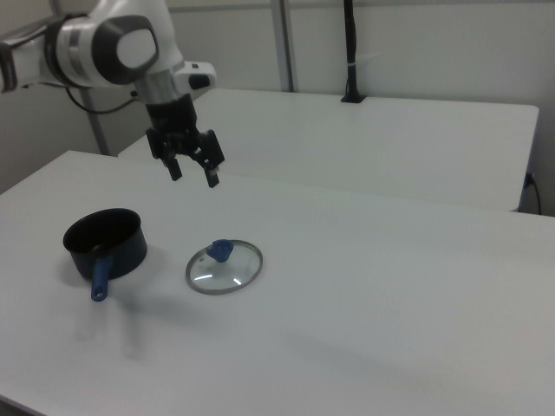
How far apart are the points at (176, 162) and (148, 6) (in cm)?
29.4
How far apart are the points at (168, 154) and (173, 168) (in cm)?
4.1
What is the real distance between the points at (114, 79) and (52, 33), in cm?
11.7
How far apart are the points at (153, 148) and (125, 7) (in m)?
0.28
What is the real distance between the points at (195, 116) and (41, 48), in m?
0.25
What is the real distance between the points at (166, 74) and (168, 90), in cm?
2.4
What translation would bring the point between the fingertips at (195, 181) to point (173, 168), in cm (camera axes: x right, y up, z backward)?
-4.3, 2.4, -0.9
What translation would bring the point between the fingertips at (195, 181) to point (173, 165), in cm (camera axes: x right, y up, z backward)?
-4.2, 3.0, -0.8
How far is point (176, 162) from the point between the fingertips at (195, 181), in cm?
5.3
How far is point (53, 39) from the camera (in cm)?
73.7
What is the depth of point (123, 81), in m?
0.74
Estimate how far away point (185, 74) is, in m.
0.82
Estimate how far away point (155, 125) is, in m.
0.87
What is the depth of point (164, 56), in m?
0.80
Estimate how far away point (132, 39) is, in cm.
72.2
